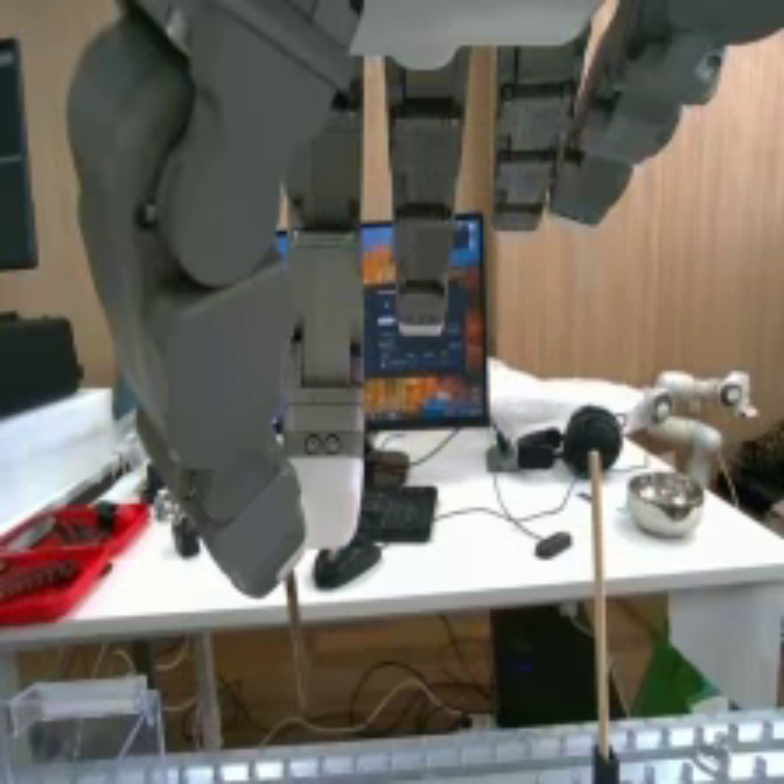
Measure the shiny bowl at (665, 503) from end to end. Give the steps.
Real span ≈ 9.6 cm
Opposite edges: (665, 474), (665, 537)
Span in pixels = 537 - 474 = 63 px
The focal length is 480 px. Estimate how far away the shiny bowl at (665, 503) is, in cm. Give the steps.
Distance from the camera = focal length · real span / span in pixels = 480 · 9.6 / 63 = 73.1 cm
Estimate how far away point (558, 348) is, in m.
2.462
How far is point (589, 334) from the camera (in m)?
2.469
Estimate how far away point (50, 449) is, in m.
1.031
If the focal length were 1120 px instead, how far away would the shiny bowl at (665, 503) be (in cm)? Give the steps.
Distance from the camera = focal length · real span / span in pixels = 1120 · 9.6 / 63 = 170.7 cm
